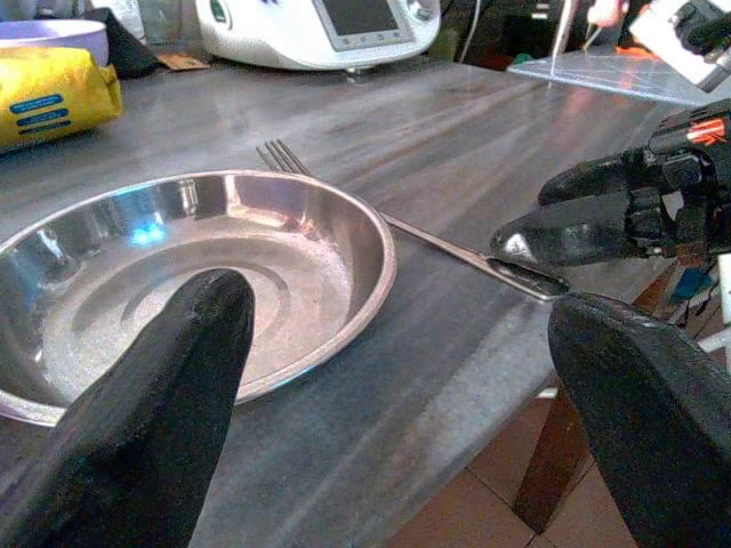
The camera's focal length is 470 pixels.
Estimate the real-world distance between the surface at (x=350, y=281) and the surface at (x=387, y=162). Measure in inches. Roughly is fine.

6 inches.

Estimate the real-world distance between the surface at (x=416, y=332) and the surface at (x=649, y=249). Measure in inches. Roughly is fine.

4 inches.

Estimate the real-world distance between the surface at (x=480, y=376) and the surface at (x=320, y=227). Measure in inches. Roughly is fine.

4 inches.

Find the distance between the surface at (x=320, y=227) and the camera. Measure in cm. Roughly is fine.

23 centimetres.

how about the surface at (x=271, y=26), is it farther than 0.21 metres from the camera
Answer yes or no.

Yes.

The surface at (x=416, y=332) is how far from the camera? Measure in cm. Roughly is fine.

19 centimetres.

